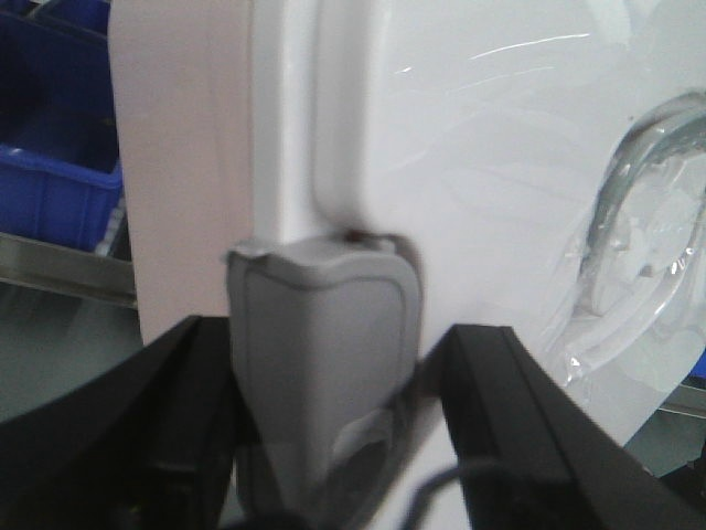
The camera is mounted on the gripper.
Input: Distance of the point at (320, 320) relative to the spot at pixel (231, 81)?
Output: About 42mm
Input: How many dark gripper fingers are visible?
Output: Two dark gripper fingers are visible.
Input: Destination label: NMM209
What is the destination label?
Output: The destination label is NMM209.
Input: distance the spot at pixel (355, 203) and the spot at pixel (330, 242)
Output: About 8mm
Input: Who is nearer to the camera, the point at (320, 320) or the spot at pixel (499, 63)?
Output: The point at (320, 320)
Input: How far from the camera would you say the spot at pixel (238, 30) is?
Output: About 87mm
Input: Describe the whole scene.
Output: Two blurry dark fingers reach up from the bottom edge around a grey object. Behind them is a large white item with glossy clear plastic, next to a pale pinkish panel. Blue plastic and a metal rail show at the left, above a grey surface.
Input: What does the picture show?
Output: A close-up of dark gripper fingers at a grey block-shaped object, beside a white item in shiny clear plastic.
